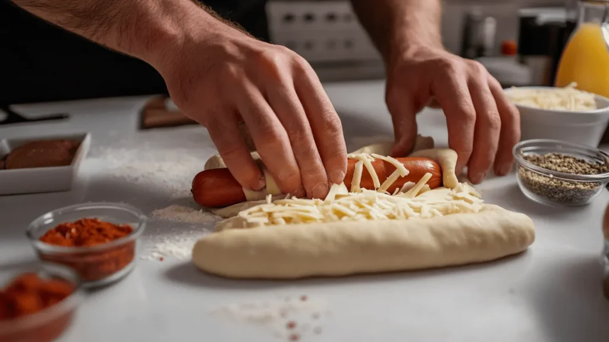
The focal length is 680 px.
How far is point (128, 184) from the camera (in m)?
0.523
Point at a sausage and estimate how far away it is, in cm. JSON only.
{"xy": [232, 191], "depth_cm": 46.0}
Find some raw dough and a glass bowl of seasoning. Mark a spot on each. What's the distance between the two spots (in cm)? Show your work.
Raw dough: at (363, 244), depth ≈ 39.7 cm
Glass bowl of seasoning: at (90, 240), depth ≈ 38.2 cm
Offset across the image ≈ 15.4 cm
Depth offset = 39.7 − 38.2 = 1.5 cm
Distance = √(offset across the image² + depth offset²) = √(15.4² + 1.5²) = 15.5 cm
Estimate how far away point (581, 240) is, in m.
0.441
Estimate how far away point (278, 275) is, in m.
0.396
